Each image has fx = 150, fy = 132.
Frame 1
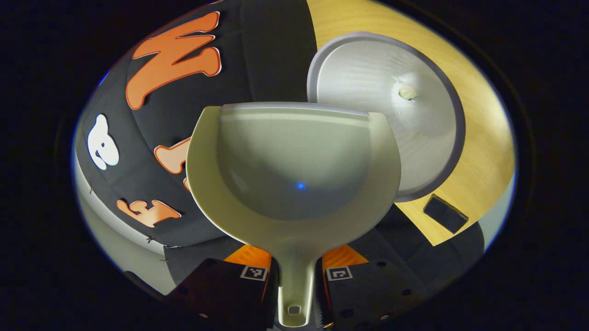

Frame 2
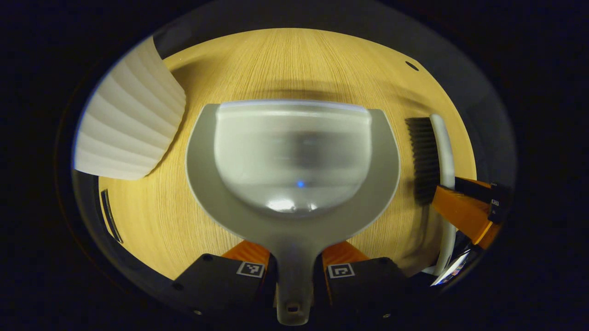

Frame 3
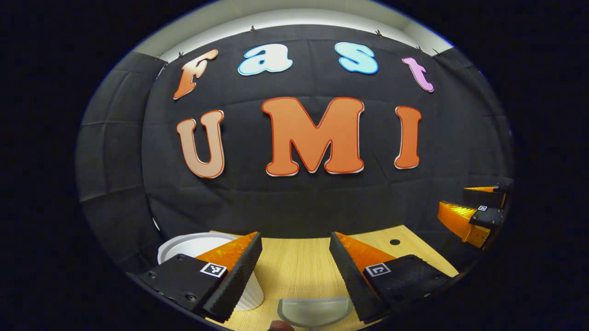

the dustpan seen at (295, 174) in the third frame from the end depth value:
171 mm
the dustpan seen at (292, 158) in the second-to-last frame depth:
146 mm
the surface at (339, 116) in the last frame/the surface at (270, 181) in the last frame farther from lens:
The surface at (270, 181) in the last frame
